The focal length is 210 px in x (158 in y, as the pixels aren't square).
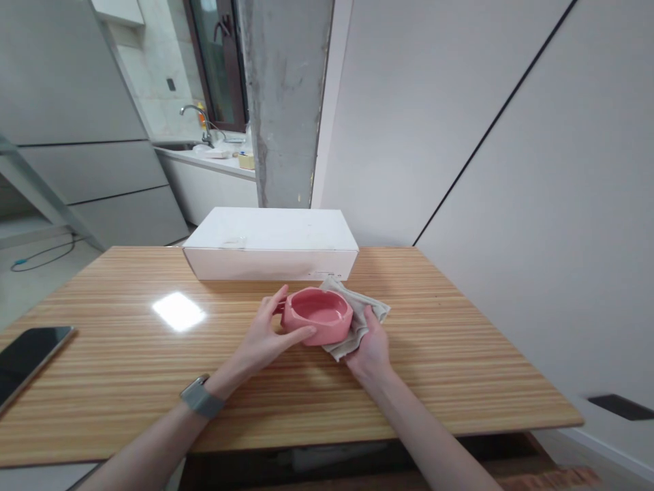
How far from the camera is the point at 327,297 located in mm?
376

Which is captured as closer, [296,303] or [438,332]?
[296,303]

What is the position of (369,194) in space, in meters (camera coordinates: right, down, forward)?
(0.126, -0.205, 0.668)

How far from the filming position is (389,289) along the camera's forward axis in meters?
0.513

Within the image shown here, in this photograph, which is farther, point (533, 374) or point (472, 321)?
point (472, 321)

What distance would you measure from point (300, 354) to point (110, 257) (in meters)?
0.553

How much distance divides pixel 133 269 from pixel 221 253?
0.880 feet

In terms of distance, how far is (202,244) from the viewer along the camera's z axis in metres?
0.387

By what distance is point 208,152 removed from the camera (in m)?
1.073

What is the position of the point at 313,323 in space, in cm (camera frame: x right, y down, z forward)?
(-2.1, 14.1, 29.4)

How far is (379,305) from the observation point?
35.5 cm

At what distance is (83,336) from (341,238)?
525mm

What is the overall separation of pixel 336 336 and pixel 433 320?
231 millimetres

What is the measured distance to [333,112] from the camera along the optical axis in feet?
1.845

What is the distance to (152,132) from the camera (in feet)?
6.180

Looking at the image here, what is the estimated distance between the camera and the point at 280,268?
44.7 centimetres

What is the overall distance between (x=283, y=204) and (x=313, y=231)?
40.0 cm

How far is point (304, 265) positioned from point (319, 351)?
0.662ft

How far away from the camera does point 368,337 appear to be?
0.319 meters

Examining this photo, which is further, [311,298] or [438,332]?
[438,332]

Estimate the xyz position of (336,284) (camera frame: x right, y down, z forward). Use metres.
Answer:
(0.014, 0.092, 0.381)
